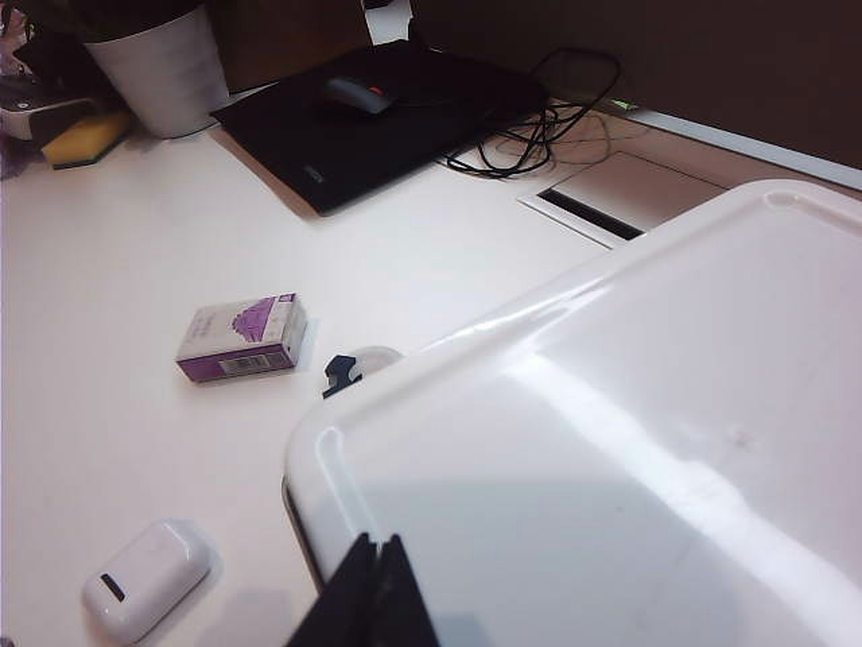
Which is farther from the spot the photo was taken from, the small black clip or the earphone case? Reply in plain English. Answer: The small black clip, I'd say.
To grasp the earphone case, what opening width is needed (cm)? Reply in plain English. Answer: I'd estimate 3.8cm.
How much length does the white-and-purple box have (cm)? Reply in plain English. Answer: It's 8.4cm long.
